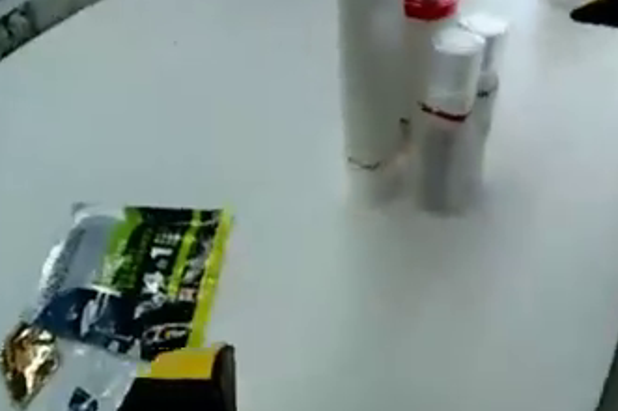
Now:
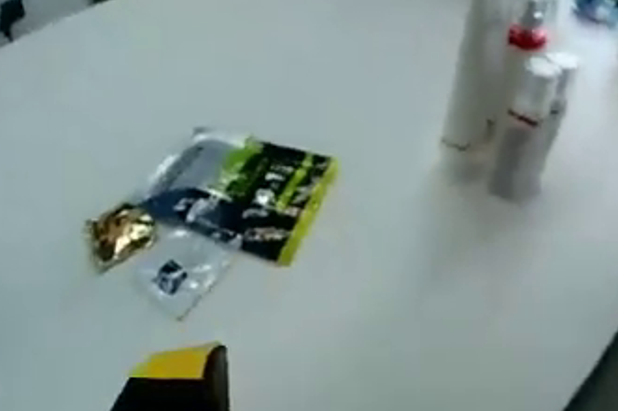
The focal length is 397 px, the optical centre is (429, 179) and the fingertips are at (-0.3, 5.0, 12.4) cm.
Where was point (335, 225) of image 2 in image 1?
[236, 295]
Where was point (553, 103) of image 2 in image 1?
[480, 83]
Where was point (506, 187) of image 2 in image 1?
[440, 198]
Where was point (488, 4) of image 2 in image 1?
out of view
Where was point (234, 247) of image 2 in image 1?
[134, 357]
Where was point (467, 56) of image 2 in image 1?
[349, 40]
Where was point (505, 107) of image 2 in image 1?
[417, 102]
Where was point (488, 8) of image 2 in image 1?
out of view
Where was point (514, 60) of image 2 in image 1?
[418, 38]
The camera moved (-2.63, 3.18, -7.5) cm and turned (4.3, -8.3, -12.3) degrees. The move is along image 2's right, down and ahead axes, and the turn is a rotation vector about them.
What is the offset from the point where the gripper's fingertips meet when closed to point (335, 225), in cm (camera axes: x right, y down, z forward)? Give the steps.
In image 1: (236, 295)
Lens distortion: too large to triangulate
Depth by eye ≈ 29.4 cm
Right of the camera ≈ -7.1 cm
Down from the camera ≈ 3.5 cm
From the fingertips = (right, down, depth) − fingertips = (-7.1, 3.5, 29.4) − (-0.3, 5.0, 12.4) = (-6.8, -1.5, 17.0) cm
Would the fingertips close on that exact spot? no
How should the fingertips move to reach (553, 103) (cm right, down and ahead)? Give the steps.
In image 1: (480, 83)
Lens distortion: small
Corrected for the turn = (480, 83) rotated by (-4.3, 8.3, 12.3) degrees = (555, 131)
Shift in y = 131 − 103 = 28 px
Pixels from centre = 131 − 179 = -48 px
Depth = (focal length × move down − pixels from centre × move ahead) / shift = (397 × 3.18 − (-48) × (-7.5)) / 28 = (1262.46 − 360) / 28 = 902.46 / 28 = 32.2 cm
Right of the camera ≈ 10.6 cm
Down from the camera ≈ -6.4 cm
From the fingertips = (right, down, depth) − fingertips = (10.6, -6.4, 32.2) − (-0.3, 5.0, 12.4) = (10.9, -11.4, 19.8) cm
Would the fingertips close on that exact spot? no
